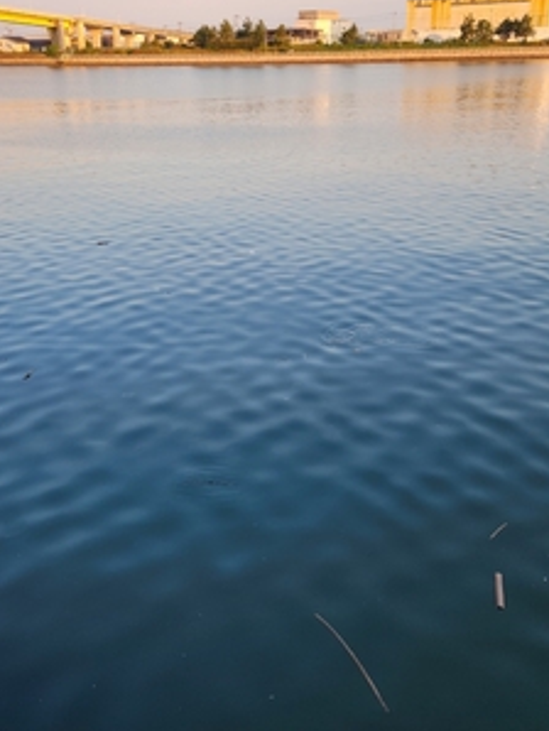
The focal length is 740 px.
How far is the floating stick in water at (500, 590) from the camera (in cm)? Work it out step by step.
Endpoints: (497, 571), (501, 610)
Physical span: about 32.8 cm
Span in the image = sqrt((501 - 497)^2 + (610 - 571)^2) = 39 px
Depth = focal length * physical span / span in the image = 740 * 32.8 / 39 = 622.4 cm
